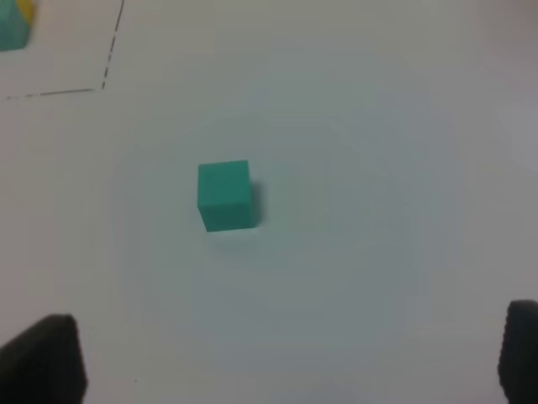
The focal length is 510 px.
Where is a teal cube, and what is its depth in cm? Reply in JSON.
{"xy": [224, 194], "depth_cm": 39.0}
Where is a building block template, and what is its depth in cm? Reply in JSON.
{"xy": [13, 20], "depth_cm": 54.8}
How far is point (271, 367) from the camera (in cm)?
34.8
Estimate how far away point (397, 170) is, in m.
0.438
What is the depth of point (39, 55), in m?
0.564
